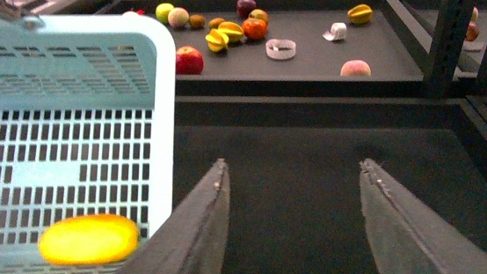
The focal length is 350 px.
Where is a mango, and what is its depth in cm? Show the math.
Pixel: (93, 239)
Edges: (38, 242), (138, 236)
Apparent span = √((138 - 38)² + (242 - 236)²) = 100 px
Physical span ≈ 10.8 cm
Depth = focal length · physical span / apparent span = 350 · 10.8 / 100 = 37.8 cm
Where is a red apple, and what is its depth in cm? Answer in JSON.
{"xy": [189, 57], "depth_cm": 103.4}
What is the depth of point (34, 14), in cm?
30.9
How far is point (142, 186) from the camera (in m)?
0.47
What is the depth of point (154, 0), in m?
1.60
